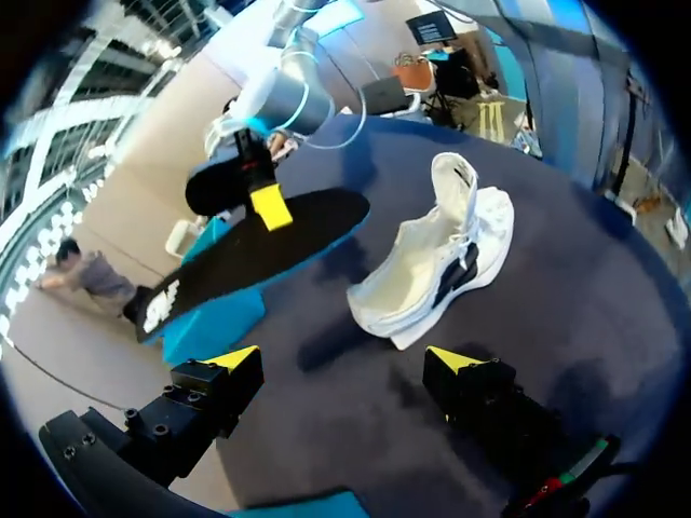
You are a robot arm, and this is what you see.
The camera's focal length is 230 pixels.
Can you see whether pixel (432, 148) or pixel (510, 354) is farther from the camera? pixel (432, 148)
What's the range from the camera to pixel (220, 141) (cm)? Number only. 25.4
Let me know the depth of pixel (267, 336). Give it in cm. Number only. 45.9
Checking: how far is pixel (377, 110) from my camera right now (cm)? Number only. 131.8
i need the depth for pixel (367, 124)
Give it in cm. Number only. 70.5
